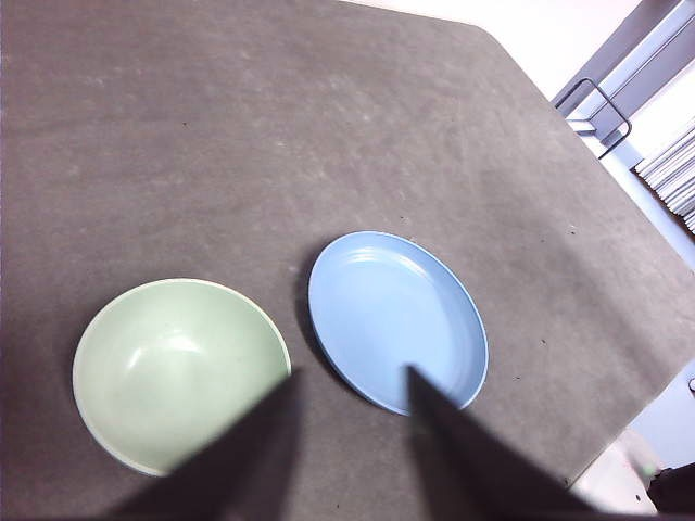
The estimated depth of the green bowl seen at column 179, row 355 from the camera is 37.9 centimeters.
As far as I can tell, the blue plate seen at column 389, row 308 is 49.8 centimeters from the camera.
The real width of the blue plate seen at column 389, row 308 is roughly 19.8 centimeters.
The straight-line distance between the blue plate seen at column 389, row 308 and the green bowl seen at column 179, row 355 is 20.8 centimeters.
